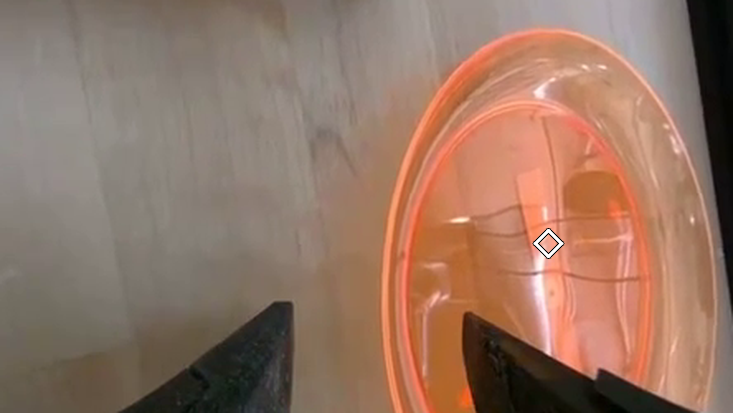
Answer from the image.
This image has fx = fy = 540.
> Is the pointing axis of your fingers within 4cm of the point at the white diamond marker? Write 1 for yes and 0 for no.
0
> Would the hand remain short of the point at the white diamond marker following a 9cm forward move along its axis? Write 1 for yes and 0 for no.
0
